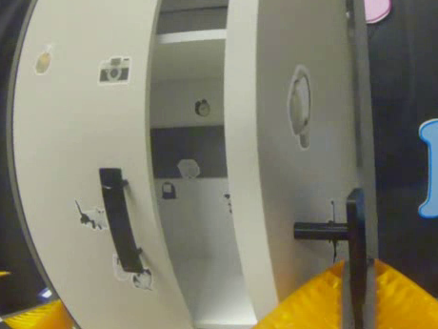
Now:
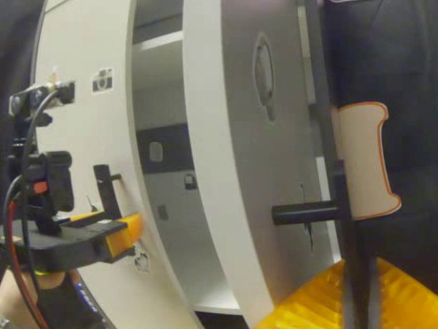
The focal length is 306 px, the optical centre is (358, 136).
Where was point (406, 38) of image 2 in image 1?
[394, 66]
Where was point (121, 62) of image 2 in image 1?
[142, 54]
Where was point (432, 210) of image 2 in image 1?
[405, 227]
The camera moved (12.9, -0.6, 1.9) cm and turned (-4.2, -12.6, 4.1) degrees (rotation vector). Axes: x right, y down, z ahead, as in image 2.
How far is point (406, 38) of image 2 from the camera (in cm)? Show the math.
In image 1: (394, 66)
Lens distortion: too large to triangulate
Depth ≈ 71.3 cm
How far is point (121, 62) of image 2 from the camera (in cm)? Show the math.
In image 1: (142, 54)
Lens distortion: too large to triangulate
Depth ≈ 32.5 cm
